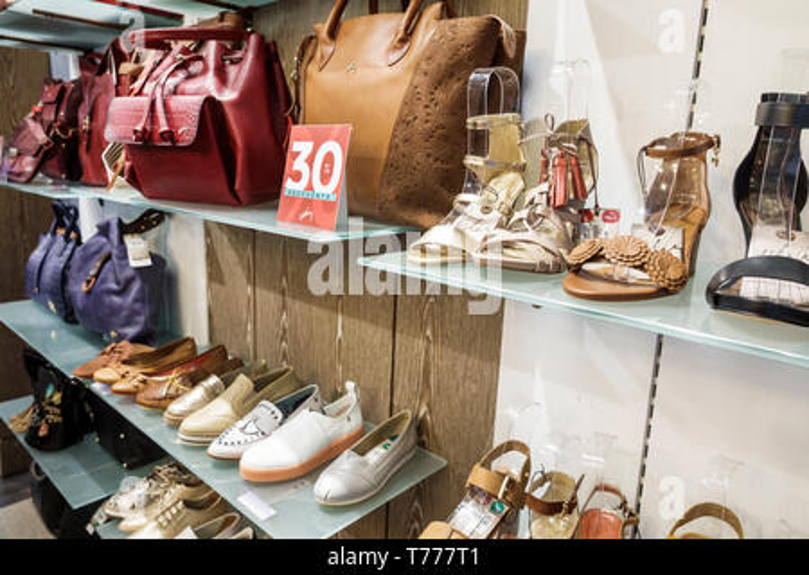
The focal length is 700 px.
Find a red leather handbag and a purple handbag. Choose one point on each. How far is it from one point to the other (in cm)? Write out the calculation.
Red leather handbag: at (205, 117), depth ≈ 108.6 cm
Purple handbag: at (117, 283), depth ≈ 155.0 cm
Gap across the image ≈ 41.2 cm
Depth gap = 155.0 − 108.6 = 46.4 cm
Total distance = √(gap across the image² + depth gap²) = √(41.2² + 46.4²) = 62.1 cm
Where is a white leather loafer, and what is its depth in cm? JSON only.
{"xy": [306, 441], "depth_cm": 111.7}
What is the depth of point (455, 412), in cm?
113.4
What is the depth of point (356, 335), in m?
1.26
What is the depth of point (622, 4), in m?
0.88
